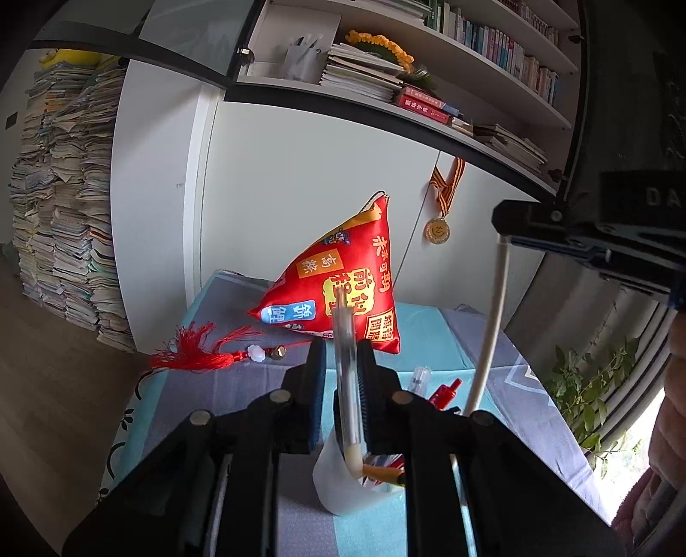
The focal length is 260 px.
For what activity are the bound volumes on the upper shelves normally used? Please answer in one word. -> Reading
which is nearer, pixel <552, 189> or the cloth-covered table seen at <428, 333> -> The cloth-covered table seen at <428, 333>.
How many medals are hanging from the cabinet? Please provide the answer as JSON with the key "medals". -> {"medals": 1}
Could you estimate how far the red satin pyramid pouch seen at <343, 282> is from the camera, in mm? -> ~287 millimeters.
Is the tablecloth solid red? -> No, the tablecloth is patterned in blue and grey tones.
